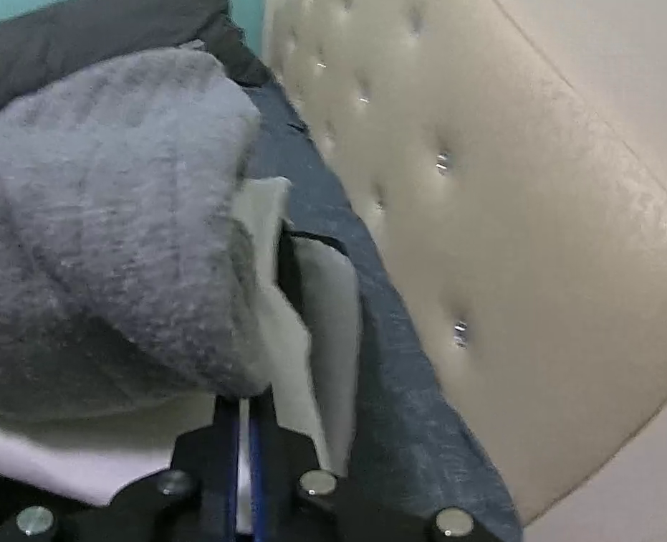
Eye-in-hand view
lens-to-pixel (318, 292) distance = 30.5 cm
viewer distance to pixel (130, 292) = 8.1 cm
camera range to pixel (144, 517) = 6.2 cm
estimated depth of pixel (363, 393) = 31.7 cm
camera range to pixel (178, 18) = 78.0 cm
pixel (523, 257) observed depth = 26.6 cm
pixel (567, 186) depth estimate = 22.5 cm
